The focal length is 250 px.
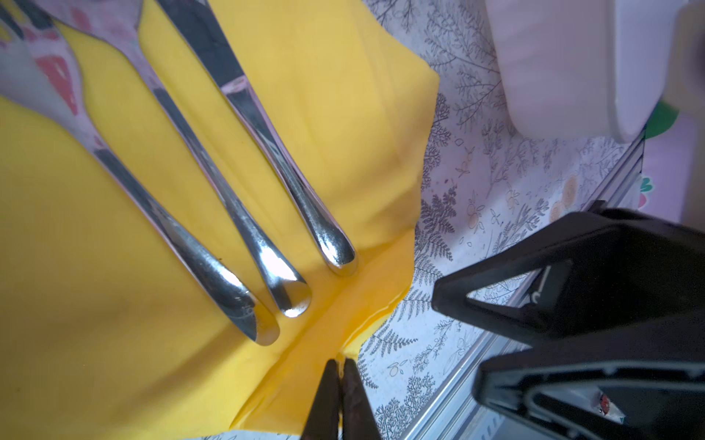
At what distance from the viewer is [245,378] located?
116 mm

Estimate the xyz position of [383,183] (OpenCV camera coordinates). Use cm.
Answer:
(2.4, -2.5, 14.1)

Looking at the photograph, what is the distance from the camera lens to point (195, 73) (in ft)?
0.293

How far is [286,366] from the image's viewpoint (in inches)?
4.79

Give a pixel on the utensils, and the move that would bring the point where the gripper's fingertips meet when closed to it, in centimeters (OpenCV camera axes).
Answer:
[238, 217], offset (-4.3, -5.6, 0.9)

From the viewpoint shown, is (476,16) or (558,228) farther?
(476,16)

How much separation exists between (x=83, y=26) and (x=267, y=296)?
0.104m

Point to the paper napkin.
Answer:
[343,114]

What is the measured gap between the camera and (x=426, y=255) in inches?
6.89

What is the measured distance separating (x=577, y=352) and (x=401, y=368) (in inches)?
5.13

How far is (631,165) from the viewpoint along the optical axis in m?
0.399

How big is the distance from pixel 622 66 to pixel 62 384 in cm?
28.0

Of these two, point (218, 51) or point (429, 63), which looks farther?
point (429, 63)

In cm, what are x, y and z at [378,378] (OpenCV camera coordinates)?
(2.5, 9.4, 16.8)

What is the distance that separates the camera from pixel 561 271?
0.370 feet

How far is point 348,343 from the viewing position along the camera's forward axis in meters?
0.107

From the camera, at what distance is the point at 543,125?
179 mm

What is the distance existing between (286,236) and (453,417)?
233mm

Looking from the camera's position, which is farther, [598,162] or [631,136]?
[598,162]
